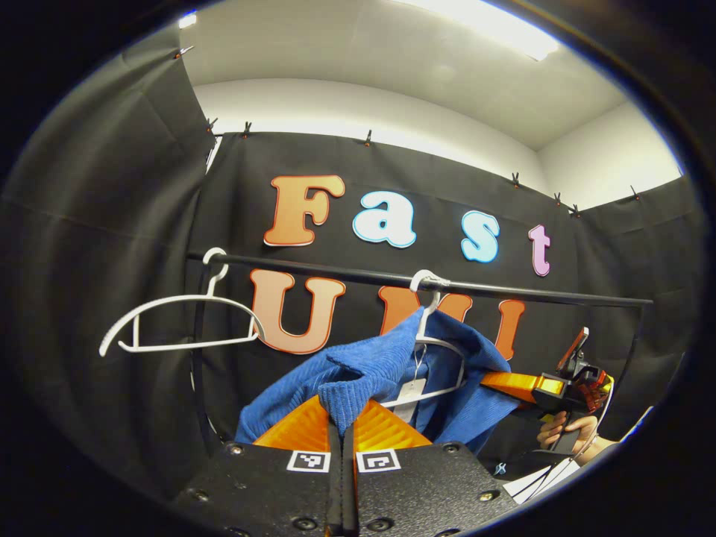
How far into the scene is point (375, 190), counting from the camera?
about 32.1 in

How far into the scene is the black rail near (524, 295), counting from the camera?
about 10.3 in

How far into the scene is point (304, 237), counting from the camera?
about 29.2 in

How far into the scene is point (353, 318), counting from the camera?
about 29.1 in

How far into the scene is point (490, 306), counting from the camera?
about 32.7 in

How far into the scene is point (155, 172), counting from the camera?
about 17.3 in

